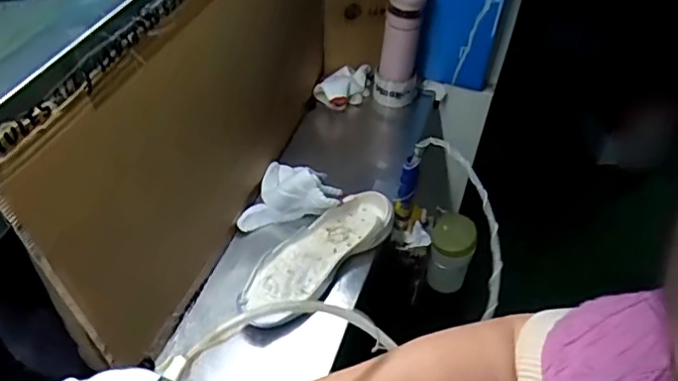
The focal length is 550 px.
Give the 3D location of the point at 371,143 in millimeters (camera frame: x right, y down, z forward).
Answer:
(68, -99, 1160)

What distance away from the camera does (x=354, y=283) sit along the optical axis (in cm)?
82.5

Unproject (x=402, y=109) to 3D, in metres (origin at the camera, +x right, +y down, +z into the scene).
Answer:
(0.133, -0.168, 1.142)

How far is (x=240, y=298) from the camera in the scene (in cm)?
75.8

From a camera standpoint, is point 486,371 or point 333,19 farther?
point 333,19

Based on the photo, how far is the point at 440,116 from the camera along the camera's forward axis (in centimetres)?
119.4

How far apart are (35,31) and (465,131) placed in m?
0.903

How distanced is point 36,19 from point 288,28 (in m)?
0.517

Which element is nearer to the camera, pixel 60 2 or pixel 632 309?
pixel 632 309

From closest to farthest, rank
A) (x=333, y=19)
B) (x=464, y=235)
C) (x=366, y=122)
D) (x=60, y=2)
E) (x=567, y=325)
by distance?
(x=567, y=325)
(x=60, y=2)
(x=464, y=235)
(x=333, y=19)
(x=366, y=122)

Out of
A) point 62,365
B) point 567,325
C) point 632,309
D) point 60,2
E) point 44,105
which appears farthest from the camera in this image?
point 62,365

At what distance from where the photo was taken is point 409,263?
0.945 metres

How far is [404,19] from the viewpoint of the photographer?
0.995 meters

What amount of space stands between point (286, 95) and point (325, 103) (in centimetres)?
10.1

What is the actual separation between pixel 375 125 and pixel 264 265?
0.451 metres

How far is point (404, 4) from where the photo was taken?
965 mm

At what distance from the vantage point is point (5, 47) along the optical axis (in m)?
0.448

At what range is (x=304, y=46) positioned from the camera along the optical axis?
1.001m

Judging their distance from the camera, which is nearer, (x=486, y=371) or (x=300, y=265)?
(x=486, y=371)

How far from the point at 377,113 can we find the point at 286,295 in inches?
19.85

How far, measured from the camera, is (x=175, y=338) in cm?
73.5

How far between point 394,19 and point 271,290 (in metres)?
0.542

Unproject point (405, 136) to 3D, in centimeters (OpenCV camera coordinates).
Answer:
(14.3, -11.6, 118.0)
